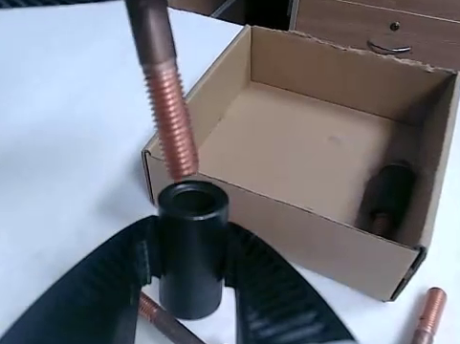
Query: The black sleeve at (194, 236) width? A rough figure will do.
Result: 2cm
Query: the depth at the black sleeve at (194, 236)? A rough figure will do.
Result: 12cm
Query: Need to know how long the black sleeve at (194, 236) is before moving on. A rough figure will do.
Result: 4cm
